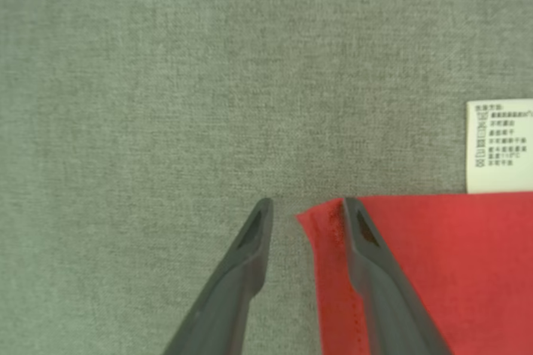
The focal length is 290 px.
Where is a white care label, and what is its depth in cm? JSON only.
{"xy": [503, 163], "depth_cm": 9.2}
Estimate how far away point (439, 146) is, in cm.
9.0
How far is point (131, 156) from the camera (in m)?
0.104
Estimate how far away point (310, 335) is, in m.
0.102
